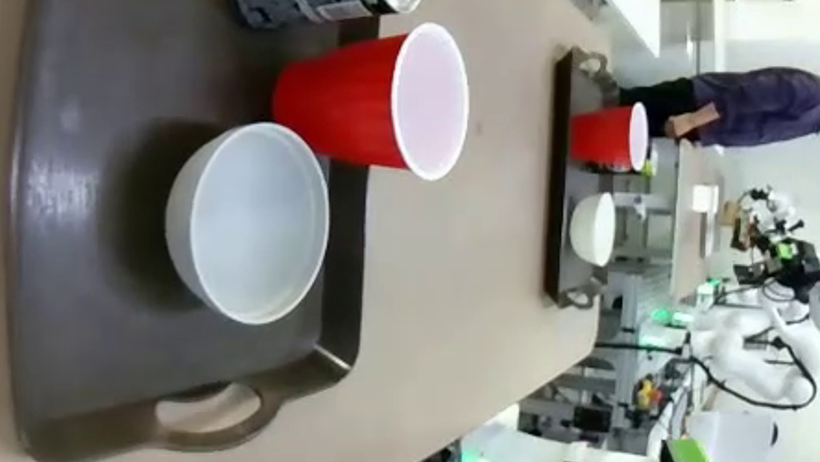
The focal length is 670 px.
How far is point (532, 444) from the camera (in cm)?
111.8
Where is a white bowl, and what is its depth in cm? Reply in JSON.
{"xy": [246, 204], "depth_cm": 40.9}
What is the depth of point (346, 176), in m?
0.496
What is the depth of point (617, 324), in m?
2.683
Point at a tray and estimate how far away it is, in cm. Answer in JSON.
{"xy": [144, 65], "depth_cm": 33.5}
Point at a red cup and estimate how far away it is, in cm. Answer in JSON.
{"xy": [377, 102], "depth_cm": 37.5}
